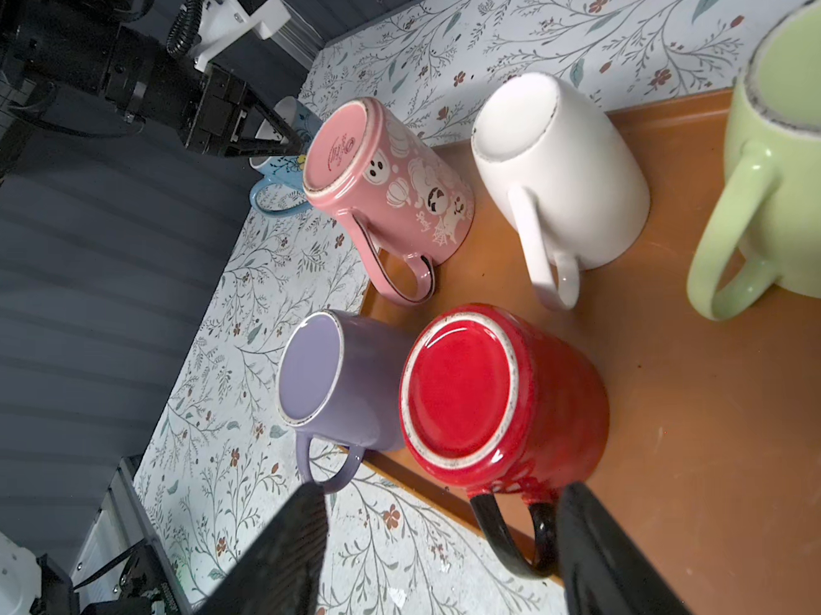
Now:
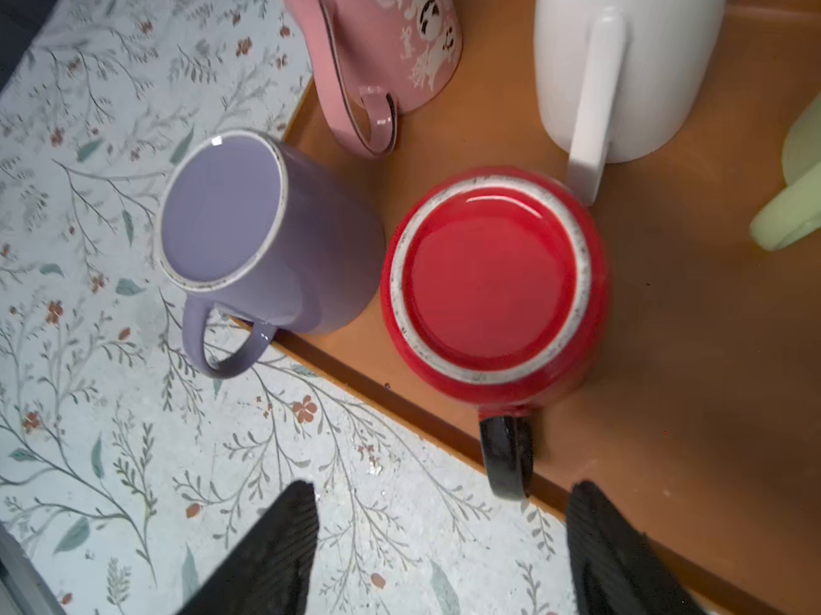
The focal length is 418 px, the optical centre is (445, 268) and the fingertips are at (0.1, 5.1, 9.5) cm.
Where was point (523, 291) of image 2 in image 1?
[479, 394]
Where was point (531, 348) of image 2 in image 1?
[486, 436]
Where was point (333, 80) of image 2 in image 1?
[373, 262]
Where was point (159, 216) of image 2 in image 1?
[278, 378]
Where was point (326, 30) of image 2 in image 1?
[363, 234]
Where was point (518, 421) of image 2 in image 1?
[537, 506]
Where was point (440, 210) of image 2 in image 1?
[427, 344]
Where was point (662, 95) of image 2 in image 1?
[591, 219]
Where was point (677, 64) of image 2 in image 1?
[589, 198]
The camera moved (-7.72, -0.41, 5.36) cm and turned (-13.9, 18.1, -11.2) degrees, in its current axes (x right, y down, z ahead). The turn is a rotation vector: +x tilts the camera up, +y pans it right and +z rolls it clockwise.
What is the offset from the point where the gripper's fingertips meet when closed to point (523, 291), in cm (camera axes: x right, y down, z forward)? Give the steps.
In image 1: (479, 394)
Lens distortion: small
With the camera's turn undone = (479, 394) rotated by (13.9, -18.1, 11.2) degrees = (331, 282)
Parallax in x = 331 - 523 = -192 px
Pixels from centre = 331 - 445 = -114 px
Depth = (focal length * move right - pixels from centre * move ahead) / parallax = (418 * (-7.72) - (-114) * 5.36) / (-192) = (-3226.96 - (-611.04)) / (-192) = -2615.92 / (-192) = 13.6 cm
Right of the camera = (x - centre x) * depth / focal length = (523 - 445) * 13.6 / 418 = 2.5 cm
Down from the camera = (y - centre y) * depth / focal length = (291 - 268) * 13.6 / 418 = 0.7 cm
From the fingertips = (right, down, depth) - fingertips = (2.5, 0.7, 13.6) - (0.1, 5.1, 9.5) = (2.4, -4.4, 4.1) cm
Would closing now pinch that exact spot? no
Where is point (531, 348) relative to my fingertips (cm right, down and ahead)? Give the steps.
In image 1: (486, 436)
Lens distortion: small
With the camera's turn undone = (486, 436) rotated by (13.9, -18.1, 11.2) degrees = (331, 321)
Parallax in x = 331 - 531 = -200 px
Pixels from centre = 331 - 445 = -114 px
Depth = (focal length * move right - pixels from centre * move ahead) / parallax = (418 * (-7.72) - (-114) * 5.36) / (-200) = (-3226.96 - (-611.04)) / (-200) = -2615.92 / (-200) = 13.1 cm
Right of the camera ~ 2.7 cm
Down from the camera ~ 2.3 cm
From the fingertips = (right, down, depth) - fingertips = (2.7, 2.3, 13.1) - (0.1, 5.1, 9.5) = (2.6, -2.8, 3.6) cm
Would closing now pinch that exact spot? no
